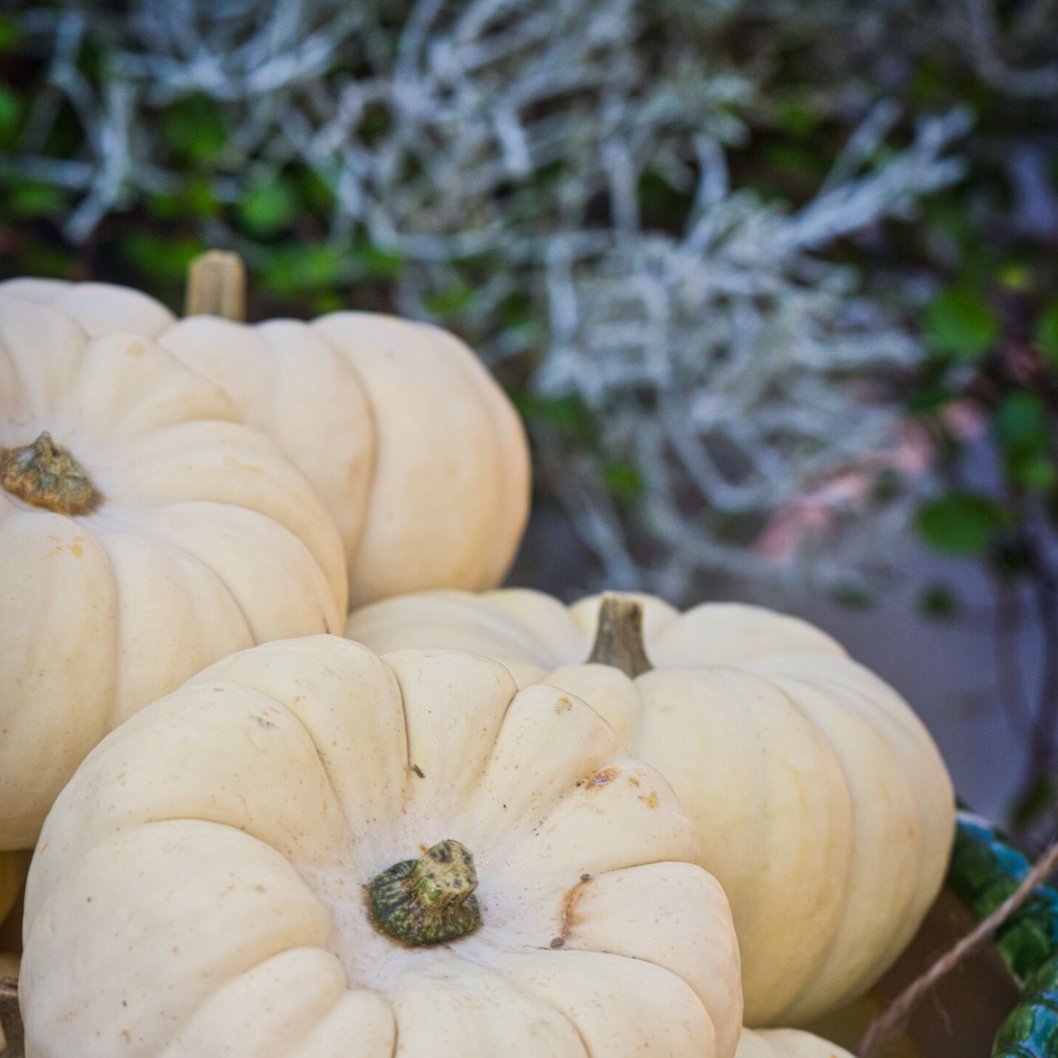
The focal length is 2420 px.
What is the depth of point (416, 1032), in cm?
30.9
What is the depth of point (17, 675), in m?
0.346
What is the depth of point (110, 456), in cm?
39.0
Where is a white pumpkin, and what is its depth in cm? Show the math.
Position in the image: (375, 964)
Opposite edges: (27, 943), (738, 990)
Apparent span = sqrt((738 - 27)**2 + (990 - 943)**2) = 713 px
True span ~ 9.3 cm
Distance = focal length * true span / apparent span = 2420 * 9.3 / 713 = 31.6 cm
